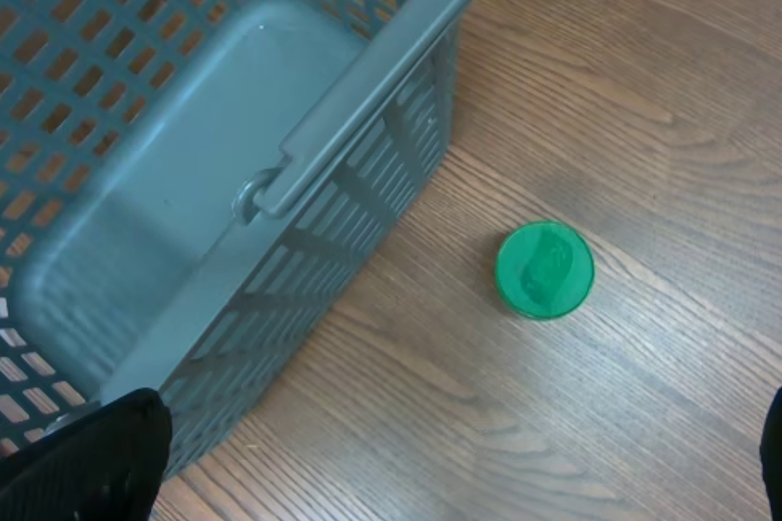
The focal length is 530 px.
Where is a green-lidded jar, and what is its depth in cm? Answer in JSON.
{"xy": [546, 259], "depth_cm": 34.9}
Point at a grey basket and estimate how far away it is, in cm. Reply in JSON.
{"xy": [192, 98], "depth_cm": 44.5}
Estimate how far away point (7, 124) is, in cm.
34.4
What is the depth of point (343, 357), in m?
0.432
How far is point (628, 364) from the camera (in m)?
0.410
